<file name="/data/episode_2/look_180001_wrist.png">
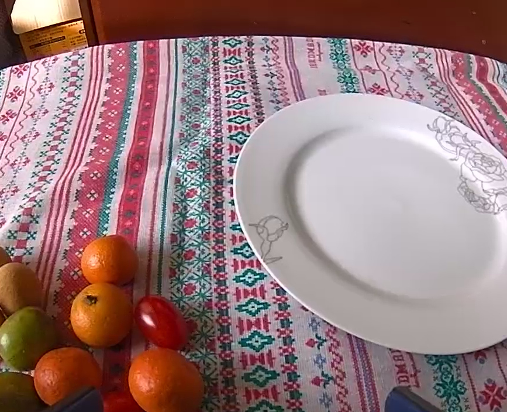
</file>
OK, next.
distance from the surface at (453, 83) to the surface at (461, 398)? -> ~29.8 cm
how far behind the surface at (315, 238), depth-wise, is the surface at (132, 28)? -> ~13.9 cm
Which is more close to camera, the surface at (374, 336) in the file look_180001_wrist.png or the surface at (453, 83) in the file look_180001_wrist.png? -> The surface at (374, 336) in the file look_180001_wrist.png
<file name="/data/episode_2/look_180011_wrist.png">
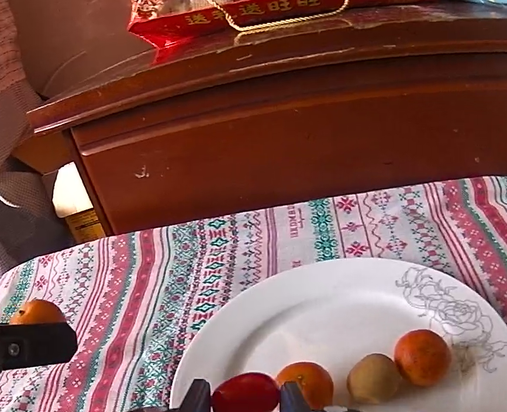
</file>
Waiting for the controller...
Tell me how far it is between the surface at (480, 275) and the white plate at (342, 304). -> ~10.6 cm
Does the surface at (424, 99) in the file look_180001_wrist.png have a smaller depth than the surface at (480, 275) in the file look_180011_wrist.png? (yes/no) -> No
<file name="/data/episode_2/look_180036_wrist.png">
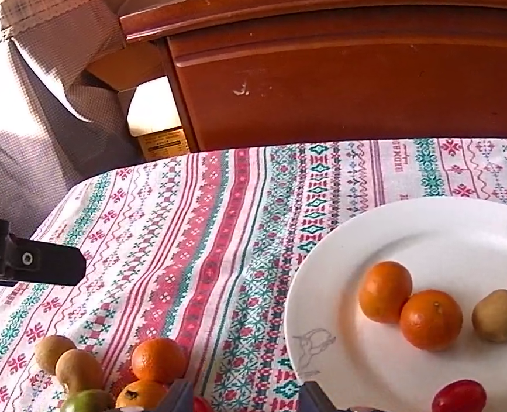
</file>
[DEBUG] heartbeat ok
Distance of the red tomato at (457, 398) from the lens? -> ~16.1 cm
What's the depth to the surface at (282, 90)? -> ~39.0 cm
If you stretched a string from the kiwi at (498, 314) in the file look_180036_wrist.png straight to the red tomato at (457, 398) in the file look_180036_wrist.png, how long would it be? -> ~5.3 cm
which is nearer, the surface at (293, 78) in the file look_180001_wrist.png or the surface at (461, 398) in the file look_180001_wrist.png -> The surface at (461, 398) in the file look_180001_wrist.png
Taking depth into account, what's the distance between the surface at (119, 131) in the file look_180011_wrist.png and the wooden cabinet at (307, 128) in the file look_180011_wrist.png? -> ~17.3 cm
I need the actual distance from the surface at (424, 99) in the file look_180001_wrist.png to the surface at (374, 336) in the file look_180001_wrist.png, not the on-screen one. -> ~23.8 cm
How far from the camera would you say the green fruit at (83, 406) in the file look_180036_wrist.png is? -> ~19.3 cm
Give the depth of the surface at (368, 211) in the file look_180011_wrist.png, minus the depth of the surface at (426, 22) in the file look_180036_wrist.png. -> 6.1 cm
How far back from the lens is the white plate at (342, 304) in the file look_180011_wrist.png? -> ~28.7 cm
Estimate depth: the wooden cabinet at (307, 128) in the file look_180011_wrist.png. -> ~37.6 cm
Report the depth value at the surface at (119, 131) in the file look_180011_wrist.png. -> ~39.7 cm
